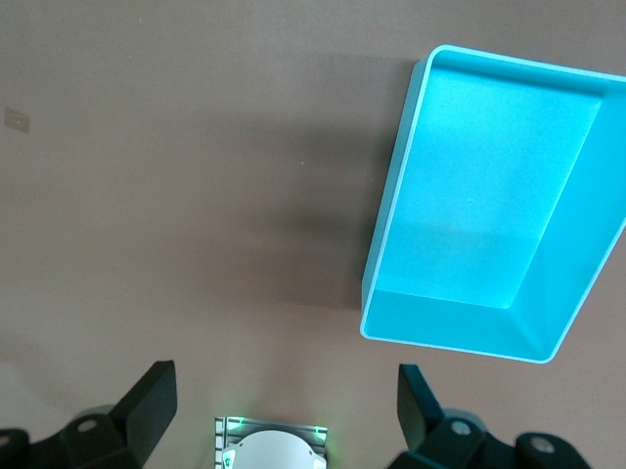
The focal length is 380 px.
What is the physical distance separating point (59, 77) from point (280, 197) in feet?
0.960

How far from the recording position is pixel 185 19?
1.342 ft

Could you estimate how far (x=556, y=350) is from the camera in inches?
17.65

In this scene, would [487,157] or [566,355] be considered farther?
[566,355]

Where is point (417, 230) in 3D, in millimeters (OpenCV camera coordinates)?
(134, -8, 499)

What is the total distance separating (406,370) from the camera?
0.139m

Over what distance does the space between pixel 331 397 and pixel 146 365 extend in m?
0.307

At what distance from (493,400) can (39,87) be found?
0.783 m

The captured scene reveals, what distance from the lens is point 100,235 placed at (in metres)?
0.519

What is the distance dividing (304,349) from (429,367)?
0.200 metres

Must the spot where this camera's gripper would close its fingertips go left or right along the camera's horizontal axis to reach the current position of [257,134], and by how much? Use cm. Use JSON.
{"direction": "left", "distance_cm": 5.9}

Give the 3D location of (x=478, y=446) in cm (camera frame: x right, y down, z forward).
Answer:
(4.3, 5.5, 9.9)

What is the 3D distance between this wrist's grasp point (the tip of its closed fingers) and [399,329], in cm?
32.9

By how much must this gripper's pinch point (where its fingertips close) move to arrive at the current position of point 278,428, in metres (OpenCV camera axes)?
(-0.054, 0.279, 0.497)

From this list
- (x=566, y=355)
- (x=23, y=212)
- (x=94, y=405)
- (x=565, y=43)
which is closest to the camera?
(x=565, y=43)

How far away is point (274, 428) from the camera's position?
661 mm

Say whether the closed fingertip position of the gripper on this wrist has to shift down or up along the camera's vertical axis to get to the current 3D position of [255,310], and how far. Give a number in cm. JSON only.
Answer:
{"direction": "down", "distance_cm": 5.0}

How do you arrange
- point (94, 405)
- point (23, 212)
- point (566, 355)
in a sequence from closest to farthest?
point (23, 212) → point (566, 355) → point (94, 405)

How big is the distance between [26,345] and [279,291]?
0.428 metres

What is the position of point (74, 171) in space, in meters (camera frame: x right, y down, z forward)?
(-0.310, -0.083, 0.483)

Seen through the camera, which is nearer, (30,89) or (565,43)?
(565,43)

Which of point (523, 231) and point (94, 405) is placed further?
point (94, 405)

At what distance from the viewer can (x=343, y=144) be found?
1.505 ft

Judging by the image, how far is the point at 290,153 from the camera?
46.5cm

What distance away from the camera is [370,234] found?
0.505m

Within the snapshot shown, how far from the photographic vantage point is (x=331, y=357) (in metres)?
0.591

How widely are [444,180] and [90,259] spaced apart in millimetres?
496
